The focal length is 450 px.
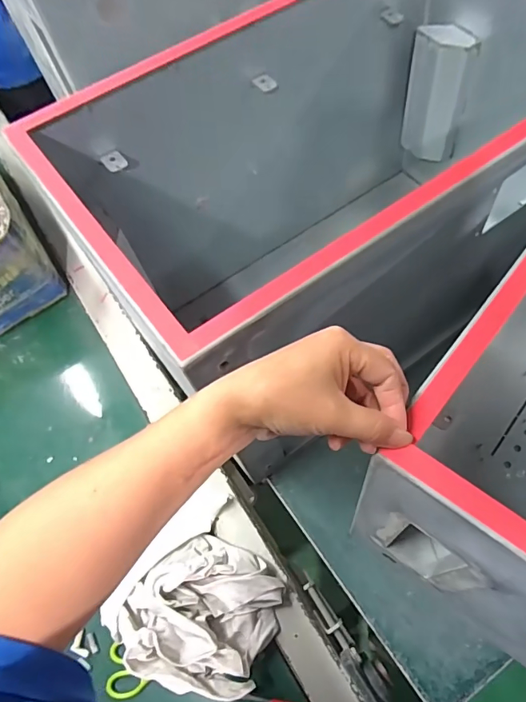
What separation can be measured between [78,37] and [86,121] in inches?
10.95

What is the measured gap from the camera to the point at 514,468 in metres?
0.529

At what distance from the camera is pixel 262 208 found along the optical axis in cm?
70.4

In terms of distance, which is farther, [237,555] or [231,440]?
[237,555]

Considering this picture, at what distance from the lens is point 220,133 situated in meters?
0.590

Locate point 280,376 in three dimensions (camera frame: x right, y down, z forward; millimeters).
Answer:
(10, 16, 237)

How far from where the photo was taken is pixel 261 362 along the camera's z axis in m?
0.248

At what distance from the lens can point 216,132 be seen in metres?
0.588

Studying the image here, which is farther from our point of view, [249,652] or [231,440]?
[249,652]

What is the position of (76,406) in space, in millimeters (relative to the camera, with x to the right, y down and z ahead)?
(-264, 89, 685)

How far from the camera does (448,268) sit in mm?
490

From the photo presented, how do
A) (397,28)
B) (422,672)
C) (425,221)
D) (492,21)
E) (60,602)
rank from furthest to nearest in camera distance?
1. (397,28)
2. (492,21)
3. (422,672)
4. (425,221)
5. (60,602)

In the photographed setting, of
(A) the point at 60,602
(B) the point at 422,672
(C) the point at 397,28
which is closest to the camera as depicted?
(A) the point at 60,602

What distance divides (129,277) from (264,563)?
1.108 feet

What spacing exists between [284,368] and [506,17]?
0.561 m

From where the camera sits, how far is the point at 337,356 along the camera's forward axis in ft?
0.793

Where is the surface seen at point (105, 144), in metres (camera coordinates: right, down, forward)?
(-0.154, -0.200, 0.525)

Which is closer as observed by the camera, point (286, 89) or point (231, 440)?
point (231, 440)

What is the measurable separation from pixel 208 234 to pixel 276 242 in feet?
0.421

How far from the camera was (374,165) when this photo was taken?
79.5cm

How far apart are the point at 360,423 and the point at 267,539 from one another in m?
0.347

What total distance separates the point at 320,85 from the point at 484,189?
308 mm

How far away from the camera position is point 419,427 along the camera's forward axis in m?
0.262
